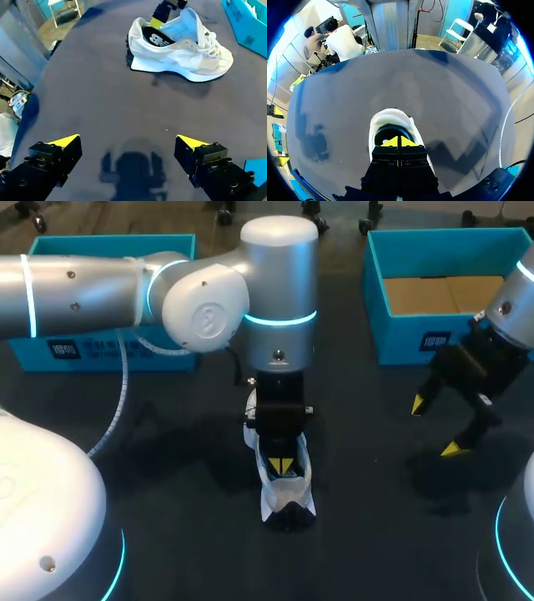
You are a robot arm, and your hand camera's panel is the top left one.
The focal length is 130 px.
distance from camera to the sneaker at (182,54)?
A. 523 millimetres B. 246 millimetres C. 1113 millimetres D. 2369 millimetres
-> B
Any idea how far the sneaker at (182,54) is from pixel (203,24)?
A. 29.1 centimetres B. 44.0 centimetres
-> A
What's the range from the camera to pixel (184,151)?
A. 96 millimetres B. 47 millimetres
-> A
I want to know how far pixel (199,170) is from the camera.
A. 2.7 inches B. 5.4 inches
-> A
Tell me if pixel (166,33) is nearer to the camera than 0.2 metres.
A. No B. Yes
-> A
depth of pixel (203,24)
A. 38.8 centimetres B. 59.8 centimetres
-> A
